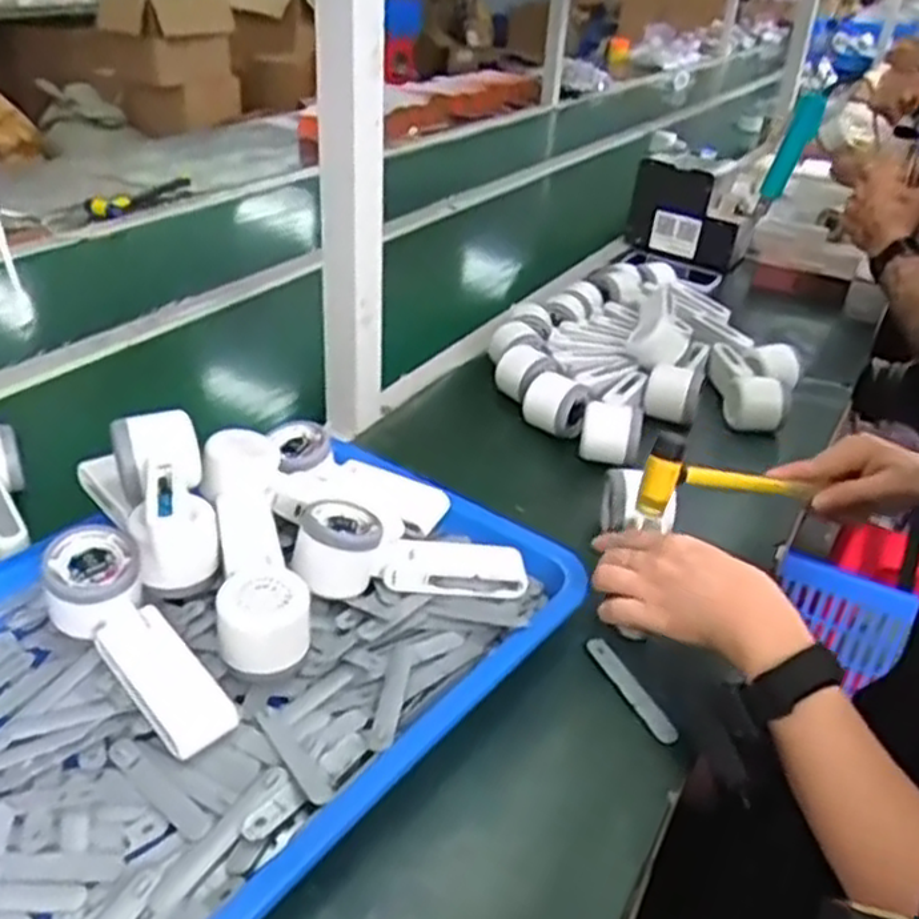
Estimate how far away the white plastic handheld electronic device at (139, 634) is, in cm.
55.2
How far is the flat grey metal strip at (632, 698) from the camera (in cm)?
59.4
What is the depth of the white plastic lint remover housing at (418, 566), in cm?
63.8
